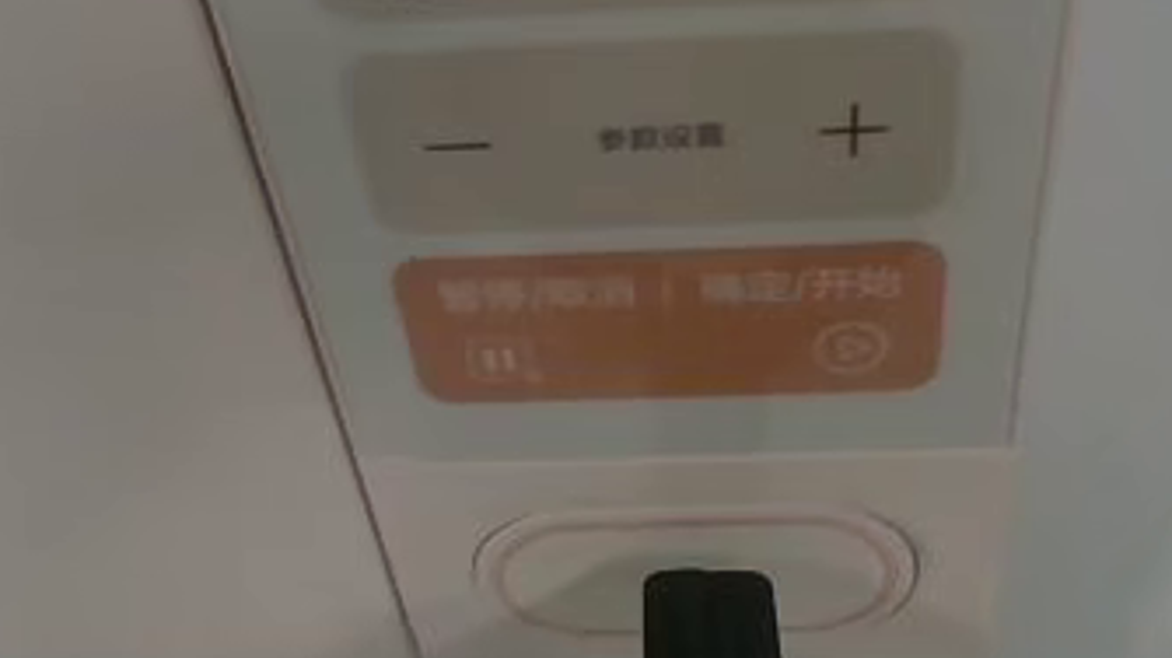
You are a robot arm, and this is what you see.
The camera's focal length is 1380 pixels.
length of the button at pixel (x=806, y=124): 5.8 centimeters.
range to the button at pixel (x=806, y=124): 13.2 centimeters.
